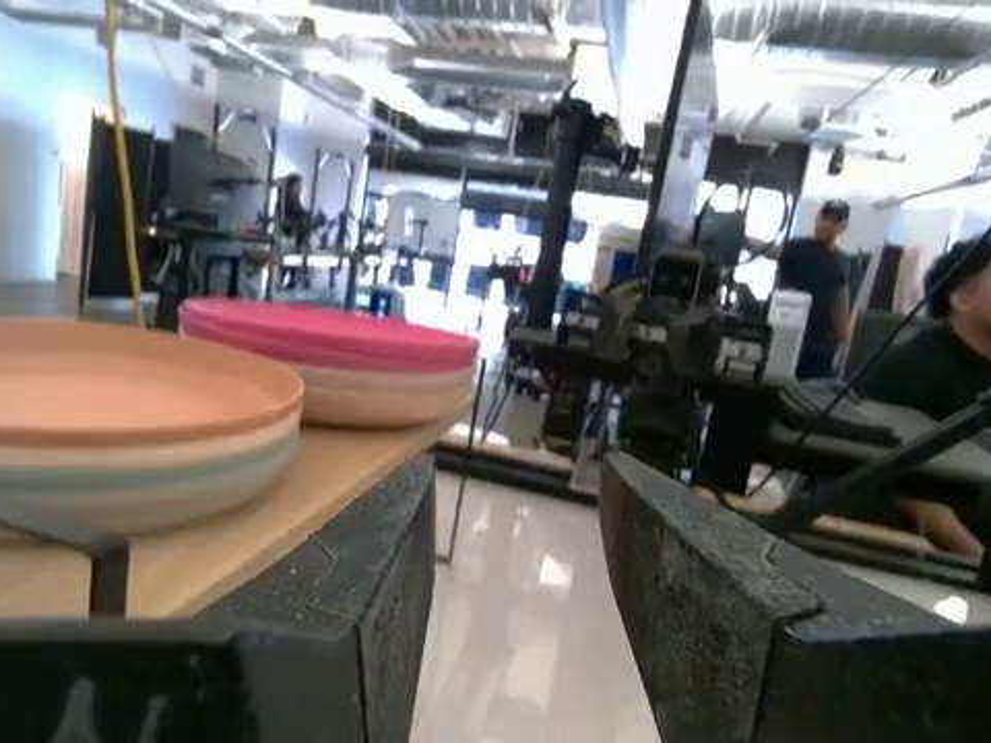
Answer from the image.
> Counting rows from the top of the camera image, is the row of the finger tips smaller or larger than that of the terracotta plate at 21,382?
The row number is larger for the finger tips.
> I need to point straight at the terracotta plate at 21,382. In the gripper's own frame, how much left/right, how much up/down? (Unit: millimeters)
In the gripper's frame, pointing the fingers straight at the terracotta plate at 21,382 calls for a shift of 224mm left and 57mm down.
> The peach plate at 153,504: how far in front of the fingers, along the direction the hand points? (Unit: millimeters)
Measured along the approach axis, the fingertips are short of the peach plate at 153,504 by 95mm.
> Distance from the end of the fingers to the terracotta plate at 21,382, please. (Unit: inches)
Straight-line range from the fingertips to the terracotta plate at 21,382: 12.2in.
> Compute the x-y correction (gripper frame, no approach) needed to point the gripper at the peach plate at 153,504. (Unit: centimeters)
The alignment correction needed for the peach plate at 153,504 in the gripper's own frame is 11.1cm left and 5.9cm down.
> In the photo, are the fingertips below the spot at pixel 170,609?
No.
